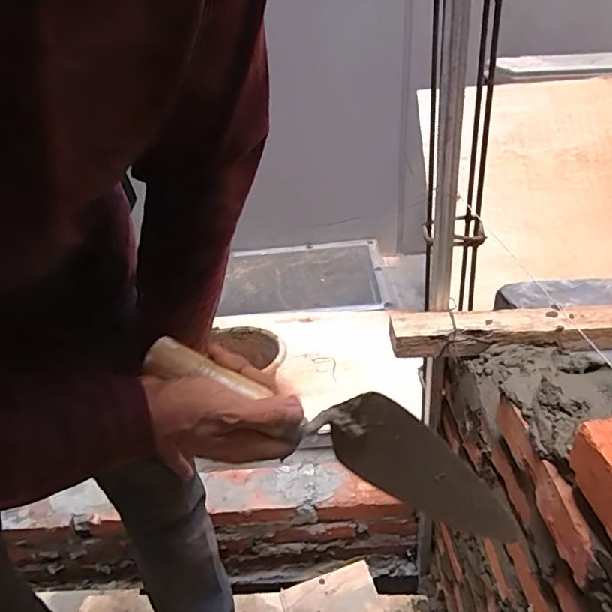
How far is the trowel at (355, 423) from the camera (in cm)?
38.0
